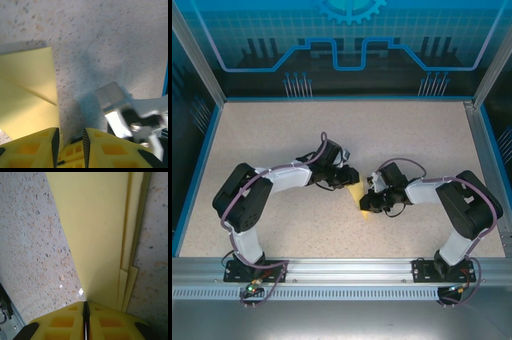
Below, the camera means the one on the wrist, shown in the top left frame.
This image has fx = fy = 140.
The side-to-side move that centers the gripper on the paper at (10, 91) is 5.1 centimeters left.
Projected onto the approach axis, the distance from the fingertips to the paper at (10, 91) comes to 2.8 centimeters.
